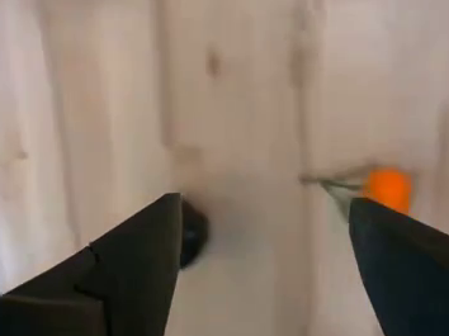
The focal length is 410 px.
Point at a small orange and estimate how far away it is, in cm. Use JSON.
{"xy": [387, 187], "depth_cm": 29.0}
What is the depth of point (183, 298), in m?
0.375
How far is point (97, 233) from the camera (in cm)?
37.6
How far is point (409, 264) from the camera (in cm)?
7.8
